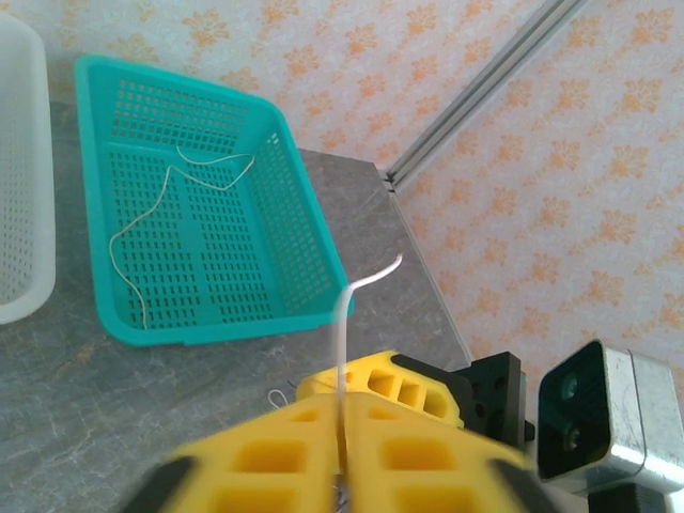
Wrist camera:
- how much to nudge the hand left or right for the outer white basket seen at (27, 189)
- Around 11.0 in to the left.
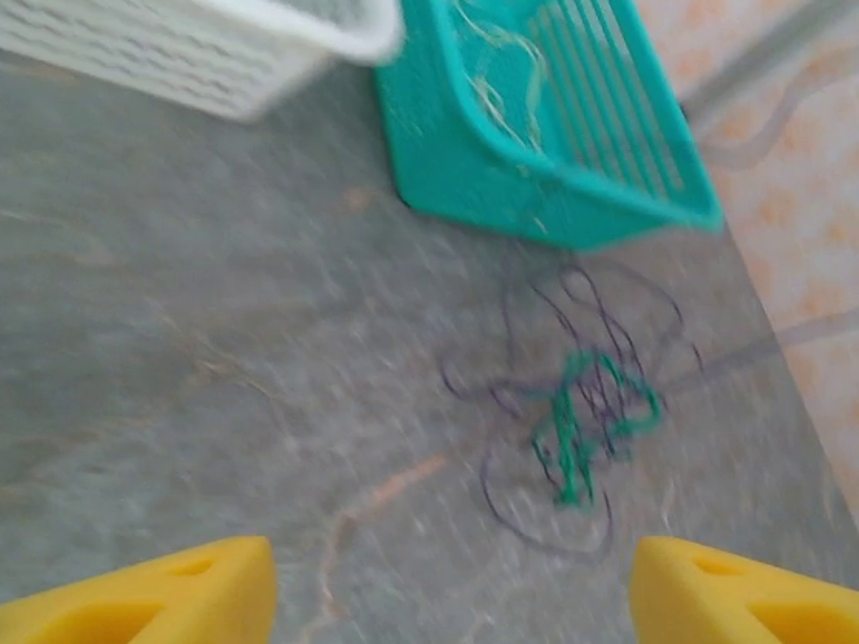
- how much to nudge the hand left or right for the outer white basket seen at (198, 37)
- Around 4.4 in to the left.
